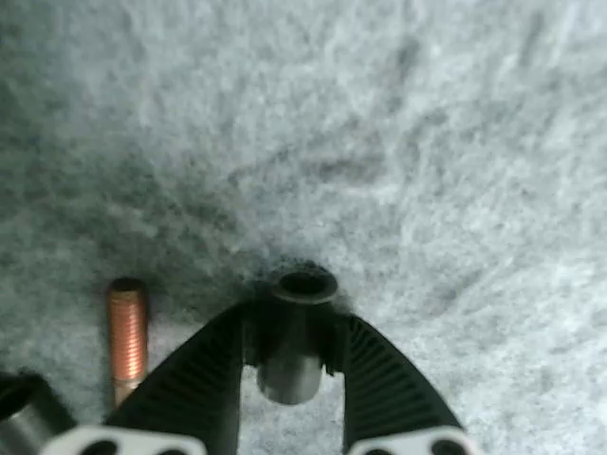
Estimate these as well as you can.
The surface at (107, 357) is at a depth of 4.5in.
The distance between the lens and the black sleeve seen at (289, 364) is 3.9in.
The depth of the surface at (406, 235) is 3.8in.
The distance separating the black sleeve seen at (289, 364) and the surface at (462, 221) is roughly 2.0in.
